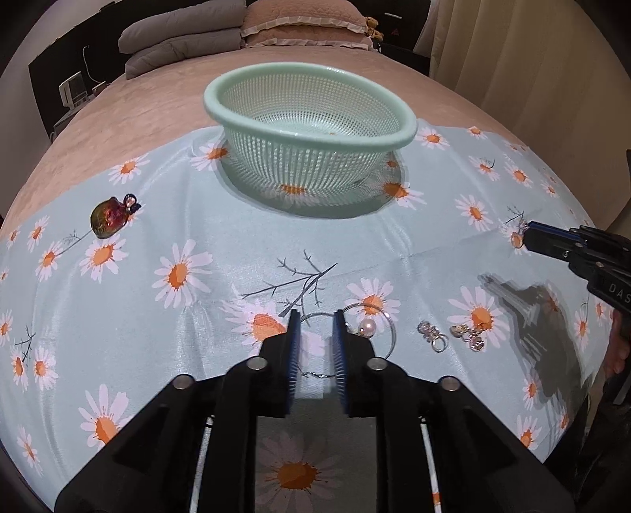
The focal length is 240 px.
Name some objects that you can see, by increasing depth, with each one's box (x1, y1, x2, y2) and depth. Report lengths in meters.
pink pearl: [358, 318, 377, 338]; 0.156 m
silver earring: [450, 324, 485, 352]; 0.156 m
silver earring: [417, 321, 447, 353]; 0.157 m
light green plastic basket: [203, 62, 417, 191]; 0.279 m

